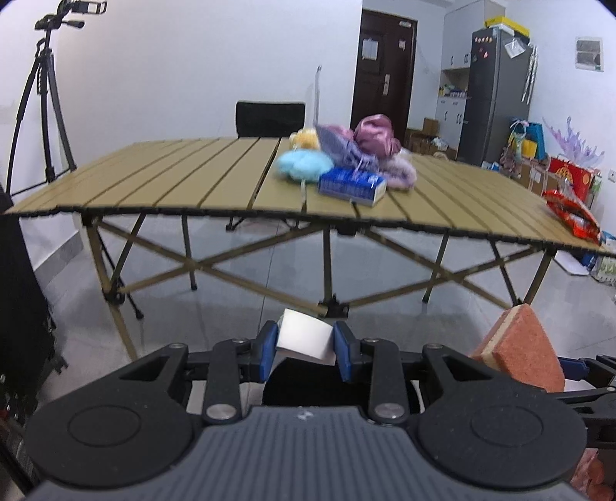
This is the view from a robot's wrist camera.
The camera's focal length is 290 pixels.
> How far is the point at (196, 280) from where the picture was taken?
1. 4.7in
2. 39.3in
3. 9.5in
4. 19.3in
2
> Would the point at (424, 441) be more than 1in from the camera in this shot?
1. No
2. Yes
2
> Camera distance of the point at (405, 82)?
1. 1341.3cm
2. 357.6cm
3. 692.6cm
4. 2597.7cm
2
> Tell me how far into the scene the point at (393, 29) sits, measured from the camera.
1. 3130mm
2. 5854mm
1
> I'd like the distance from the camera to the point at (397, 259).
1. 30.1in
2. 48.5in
2
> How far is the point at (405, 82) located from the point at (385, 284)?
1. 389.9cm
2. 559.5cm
1
